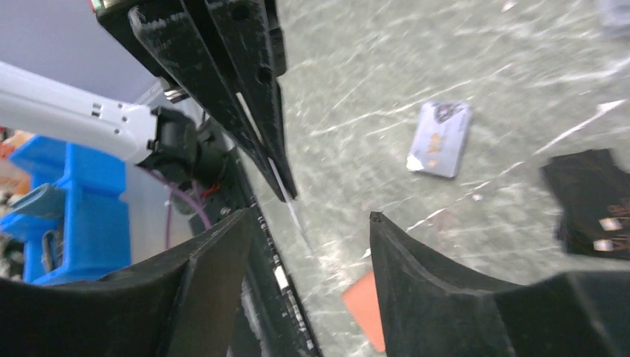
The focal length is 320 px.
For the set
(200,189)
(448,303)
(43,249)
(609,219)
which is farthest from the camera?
(43,249)

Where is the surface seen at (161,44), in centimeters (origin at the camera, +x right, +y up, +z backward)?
(-6.3, 5.2, -12.6)

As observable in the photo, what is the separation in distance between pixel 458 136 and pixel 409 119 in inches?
2.76

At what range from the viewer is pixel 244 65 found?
0.148 meters

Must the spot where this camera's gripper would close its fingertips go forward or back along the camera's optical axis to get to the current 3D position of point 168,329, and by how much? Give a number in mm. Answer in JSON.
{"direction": "back", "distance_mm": 80}

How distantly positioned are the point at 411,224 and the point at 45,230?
25.82 inches

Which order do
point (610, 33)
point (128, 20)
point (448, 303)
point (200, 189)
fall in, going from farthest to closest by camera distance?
point (200, 189)
point (610, 33)
point (128, 20)
point (448, 303)

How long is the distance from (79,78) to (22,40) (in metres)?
0.098

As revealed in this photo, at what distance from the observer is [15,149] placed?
66.9 cm

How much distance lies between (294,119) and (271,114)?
351 mm

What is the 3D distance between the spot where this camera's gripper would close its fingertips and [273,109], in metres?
0.060

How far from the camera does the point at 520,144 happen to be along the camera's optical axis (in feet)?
1.204

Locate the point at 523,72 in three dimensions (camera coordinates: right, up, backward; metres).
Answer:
(0.246, 0.127, -0.387)

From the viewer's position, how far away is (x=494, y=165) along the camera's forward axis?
0.373 meters

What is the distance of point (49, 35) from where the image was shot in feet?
1.768

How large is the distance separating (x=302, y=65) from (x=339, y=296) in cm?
36.6

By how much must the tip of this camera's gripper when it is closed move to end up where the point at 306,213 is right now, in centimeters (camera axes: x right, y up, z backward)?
(-1.5, -3.4, -31.0)

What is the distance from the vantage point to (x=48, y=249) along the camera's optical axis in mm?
575

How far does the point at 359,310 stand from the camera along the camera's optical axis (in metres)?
0.372

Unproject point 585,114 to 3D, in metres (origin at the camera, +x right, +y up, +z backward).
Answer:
(0.288, 0.068, -0.348)

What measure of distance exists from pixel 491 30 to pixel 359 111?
19.9cm

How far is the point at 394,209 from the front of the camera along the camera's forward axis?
1.338 feet

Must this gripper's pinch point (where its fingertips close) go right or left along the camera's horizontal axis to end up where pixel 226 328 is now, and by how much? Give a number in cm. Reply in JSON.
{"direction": "left", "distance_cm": 2.7}

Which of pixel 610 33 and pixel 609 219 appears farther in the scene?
pixel 610 33

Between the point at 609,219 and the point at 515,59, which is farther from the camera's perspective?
the point at 515,59

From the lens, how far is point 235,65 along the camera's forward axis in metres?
0.146
